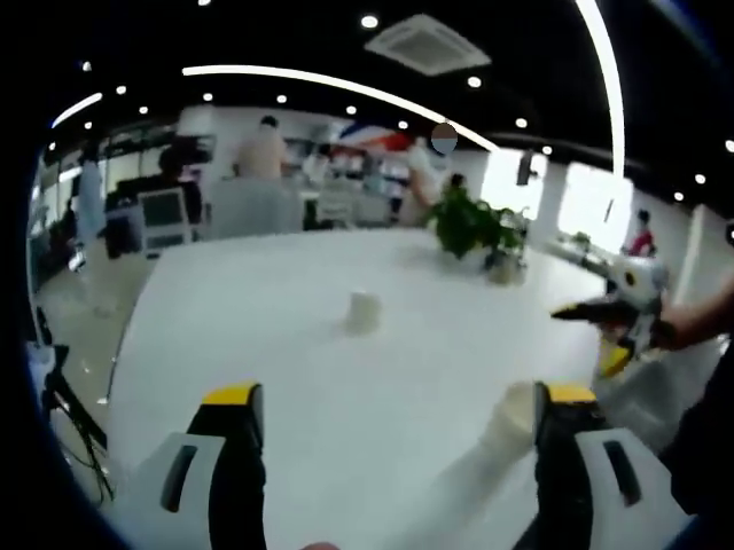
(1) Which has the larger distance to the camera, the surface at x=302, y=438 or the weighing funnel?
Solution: not in view
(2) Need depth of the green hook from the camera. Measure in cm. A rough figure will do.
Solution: no green hook in this image
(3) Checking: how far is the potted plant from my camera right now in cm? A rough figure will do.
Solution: about 76 centimetres
